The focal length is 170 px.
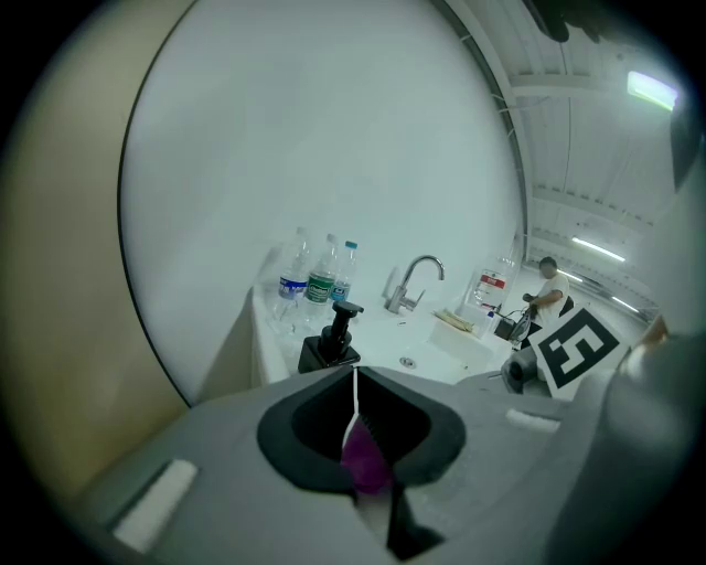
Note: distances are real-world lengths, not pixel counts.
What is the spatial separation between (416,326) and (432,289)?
1.158 ft

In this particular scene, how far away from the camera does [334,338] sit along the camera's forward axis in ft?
0.74

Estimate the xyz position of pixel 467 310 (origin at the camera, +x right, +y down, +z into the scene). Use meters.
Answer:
(0.960, 0.235, 1.248)

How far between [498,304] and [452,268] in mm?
599

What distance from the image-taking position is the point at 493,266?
3.833ft

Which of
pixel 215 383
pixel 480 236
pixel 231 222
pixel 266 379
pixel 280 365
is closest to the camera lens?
pixel 266 379

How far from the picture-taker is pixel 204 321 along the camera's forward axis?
1.156 feet

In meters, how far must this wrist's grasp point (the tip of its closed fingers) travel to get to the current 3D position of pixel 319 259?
0.33

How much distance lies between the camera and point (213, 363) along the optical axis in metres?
0.39

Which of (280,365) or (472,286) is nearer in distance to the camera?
(280,365)

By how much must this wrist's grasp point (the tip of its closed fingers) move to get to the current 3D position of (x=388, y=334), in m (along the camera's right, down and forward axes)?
(0.116, 0.132, 0.461)

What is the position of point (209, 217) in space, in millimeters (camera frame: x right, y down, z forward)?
(-327, -147, 292)

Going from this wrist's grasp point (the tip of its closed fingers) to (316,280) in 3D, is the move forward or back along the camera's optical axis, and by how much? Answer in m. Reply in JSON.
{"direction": "forward", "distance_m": 0.284}

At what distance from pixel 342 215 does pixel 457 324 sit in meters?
0.76

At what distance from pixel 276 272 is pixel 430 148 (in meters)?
0.78

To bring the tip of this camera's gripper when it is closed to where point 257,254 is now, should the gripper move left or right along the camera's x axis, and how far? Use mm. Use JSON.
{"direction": "left", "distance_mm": 252}

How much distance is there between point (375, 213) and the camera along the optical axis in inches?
21.01

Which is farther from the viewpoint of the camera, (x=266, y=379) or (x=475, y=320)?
(x=475, y=320)

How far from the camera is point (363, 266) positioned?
0.59 m

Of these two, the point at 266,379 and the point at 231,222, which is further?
the point at 231,222

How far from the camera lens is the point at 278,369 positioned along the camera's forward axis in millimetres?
218

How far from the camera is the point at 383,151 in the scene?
0.46m

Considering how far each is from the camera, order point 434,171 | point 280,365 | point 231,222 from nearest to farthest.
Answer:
1. point 280,365
2. point 231,222
3. point 434,171

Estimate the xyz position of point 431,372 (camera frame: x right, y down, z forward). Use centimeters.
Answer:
(29.8, 34.3, 56.0)

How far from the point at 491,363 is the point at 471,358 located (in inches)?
3.72

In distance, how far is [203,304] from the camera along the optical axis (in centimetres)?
34.0

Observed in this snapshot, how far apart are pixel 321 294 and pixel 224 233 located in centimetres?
27.6
